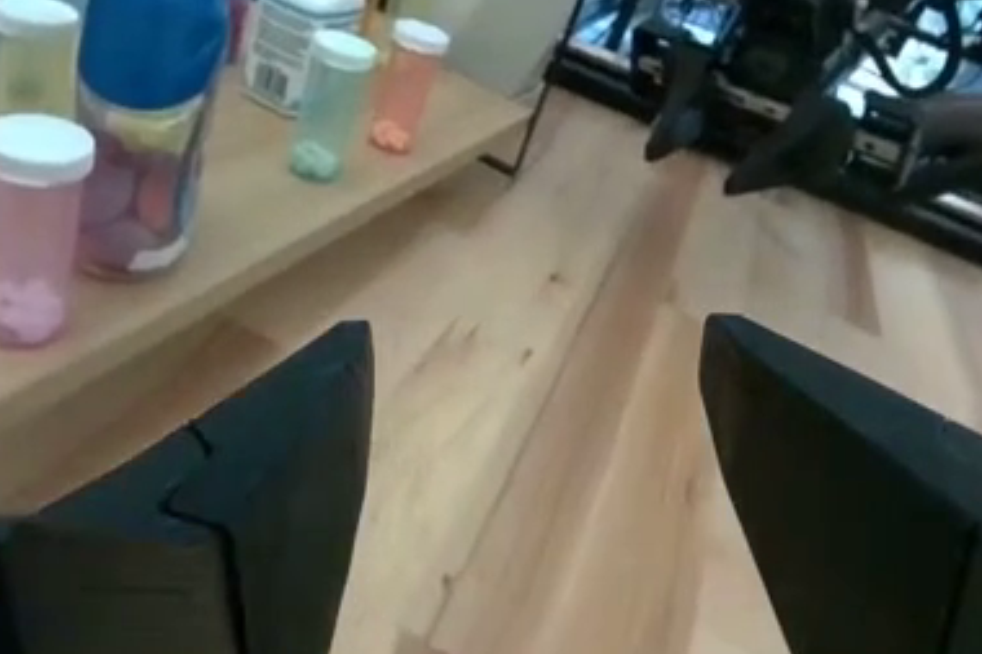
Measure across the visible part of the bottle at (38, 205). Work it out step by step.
Physical span ≈ 6.5 cm
Edge pixels: (37, 114), (40, 344)
Span in the image = √((40 - 37)² + (344 - 114)²) = 230 px
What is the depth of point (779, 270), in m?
0.554
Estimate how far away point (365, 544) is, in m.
0.269
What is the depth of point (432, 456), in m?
0.312
